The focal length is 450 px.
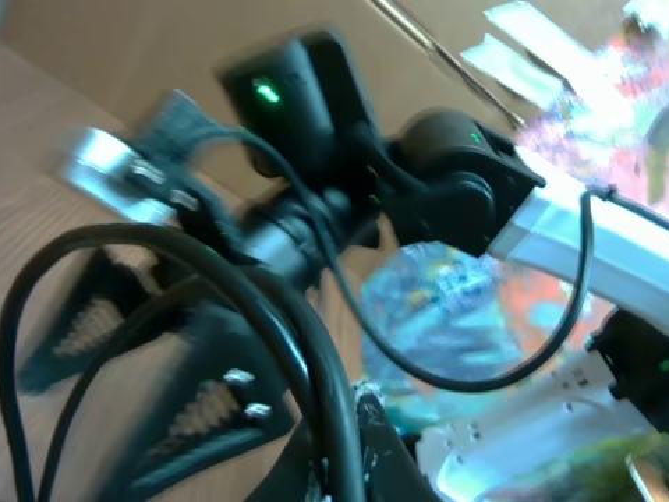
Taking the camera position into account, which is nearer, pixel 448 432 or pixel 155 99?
pixel 448 432

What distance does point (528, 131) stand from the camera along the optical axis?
817 millimetres

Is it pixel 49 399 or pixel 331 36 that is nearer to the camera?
pixel 331 36

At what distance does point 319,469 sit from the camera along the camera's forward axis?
2.51 inches

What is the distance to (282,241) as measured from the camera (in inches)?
9.27

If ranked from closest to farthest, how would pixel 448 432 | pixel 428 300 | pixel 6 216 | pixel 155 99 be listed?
pixel 448 432
pixel 6 216
pixel 155 99
pixel 428 300

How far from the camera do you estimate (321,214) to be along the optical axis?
0.823 ft

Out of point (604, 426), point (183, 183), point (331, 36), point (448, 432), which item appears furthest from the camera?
point (448, 432)

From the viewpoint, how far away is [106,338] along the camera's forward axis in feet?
0.799

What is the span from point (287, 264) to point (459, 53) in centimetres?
64.8

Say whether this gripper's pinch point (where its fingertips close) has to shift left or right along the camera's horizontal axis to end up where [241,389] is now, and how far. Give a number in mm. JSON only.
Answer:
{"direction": "left", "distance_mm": 39}

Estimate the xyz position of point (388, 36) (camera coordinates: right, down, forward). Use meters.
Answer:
(0.087, -0.347, 0.730)

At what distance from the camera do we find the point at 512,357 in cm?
112.1

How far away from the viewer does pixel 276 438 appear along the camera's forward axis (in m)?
0.190

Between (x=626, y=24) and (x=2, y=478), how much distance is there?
980 millimetres

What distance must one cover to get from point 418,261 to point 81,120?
2.244 ft

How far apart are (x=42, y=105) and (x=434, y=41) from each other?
2.077ft

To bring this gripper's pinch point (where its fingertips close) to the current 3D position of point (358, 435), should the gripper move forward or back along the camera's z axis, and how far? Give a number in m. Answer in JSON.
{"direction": "back", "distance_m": 0.022}

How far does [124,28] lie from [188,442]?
775 millimetres

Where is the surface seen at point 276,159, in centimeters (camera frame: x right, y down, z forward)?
(-3.1, -4.9, 24.5)

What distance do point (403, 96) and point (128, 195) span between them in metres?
0.684

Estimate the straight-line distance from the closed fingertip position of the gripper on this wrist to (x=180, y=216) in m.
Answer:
0.135

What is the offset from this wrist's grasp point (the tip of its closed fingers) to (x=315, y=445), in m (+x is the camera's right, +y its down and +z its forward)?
(-0.006, -0.004, -0.026)

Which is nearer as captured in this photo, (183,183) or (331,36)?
(183,183)

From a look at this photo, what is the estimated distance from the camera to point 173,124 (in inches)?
7.21

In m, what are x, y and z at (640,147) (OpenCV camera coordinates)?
(0.573, -0.194, 0.819)

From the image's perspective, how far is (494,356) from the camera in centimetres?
112.2
